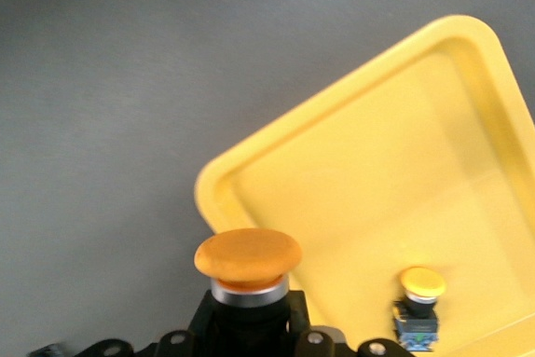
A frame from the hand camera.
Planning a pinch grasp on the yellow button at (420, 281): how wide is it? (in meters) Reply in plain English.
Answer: Edge to edge, the yellow button at (420, 281) spans 0.039 m.
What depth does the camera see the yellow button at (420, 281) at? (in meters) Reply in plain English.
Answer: The yellow button at (420, 281) lies at roughly 0.334 m from the camera.
